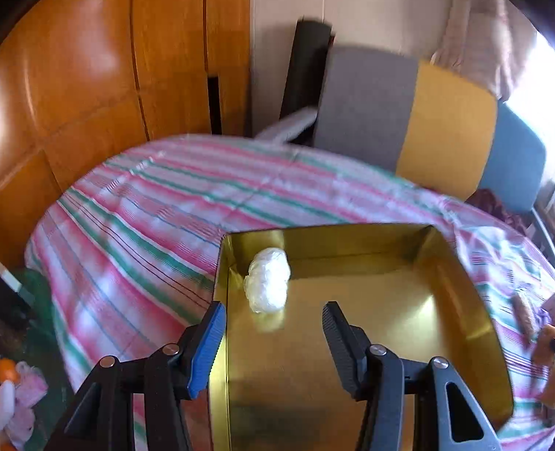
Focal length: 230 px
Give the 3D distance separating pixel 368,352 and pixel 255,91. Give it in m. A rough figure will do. 1.42 m
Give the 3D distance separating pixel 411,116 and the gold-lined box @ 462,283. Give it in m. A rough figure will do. 0.76 m
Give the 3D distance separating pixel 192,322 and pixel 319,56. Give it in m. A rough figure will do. 1.07 m
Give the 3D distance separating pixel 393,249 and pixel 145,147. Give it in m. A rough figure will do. 0.65 m
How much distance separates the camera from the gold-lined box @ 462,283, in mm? 192 mm
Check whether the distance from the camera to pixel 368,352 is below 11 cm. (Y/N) Y
